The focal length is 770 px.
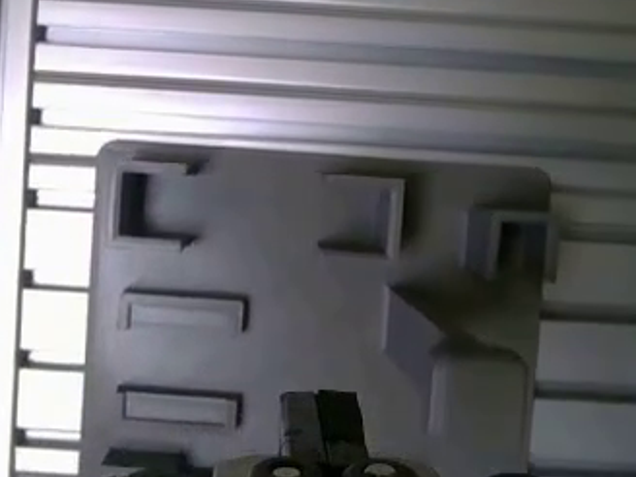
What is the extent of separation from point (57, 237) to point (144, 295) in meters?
0.06

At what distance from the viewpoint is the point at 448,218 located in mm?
371

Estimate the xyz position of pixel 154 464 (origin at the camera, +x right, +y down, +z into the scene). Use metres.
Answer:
(-0.077, 0.106, 0.356)

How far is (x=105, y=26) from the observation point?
14.12 inches

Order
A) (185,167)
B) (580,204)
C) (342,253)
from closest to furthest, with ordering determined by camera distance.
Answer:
(185,167) → (342,253) → (580,204)

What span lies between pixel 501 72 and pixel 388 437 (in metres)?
0.18

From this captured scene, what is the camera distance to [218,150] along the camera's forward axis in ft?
1.18

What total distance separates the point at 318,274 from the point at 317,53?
0.11m

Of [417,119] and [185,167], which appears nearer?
[185,167]

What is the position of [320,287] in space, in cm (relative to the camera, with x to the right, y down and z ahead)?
(0.1, 2.3, 36.7)

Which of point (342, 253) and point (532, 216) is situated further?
point (342, 253)

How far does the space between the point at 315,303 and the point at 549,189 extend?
0.12 metres

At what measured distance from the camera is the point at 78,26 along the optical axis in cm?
35.8

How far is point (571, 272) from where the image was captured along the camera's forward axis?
38.4 centimetres

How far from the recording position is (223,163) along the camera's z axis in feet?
1.18

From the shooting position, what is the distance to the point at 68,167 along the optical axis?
362 millimetres

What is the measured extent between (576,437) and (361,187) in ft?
0.54

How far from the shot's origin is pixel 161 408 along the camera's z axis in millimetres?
359

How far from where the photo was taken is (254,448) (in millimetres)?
370

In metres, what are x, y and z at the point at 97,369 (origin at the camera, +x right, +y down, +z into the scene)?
(-0.105, 0.063, 0.361)

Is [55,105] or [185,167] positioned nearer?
[185,167]

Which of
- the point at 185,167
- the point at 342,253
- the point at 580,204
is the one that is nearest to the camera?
the point at 185,167

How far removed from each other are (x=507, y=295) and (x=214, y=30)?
0.19 m
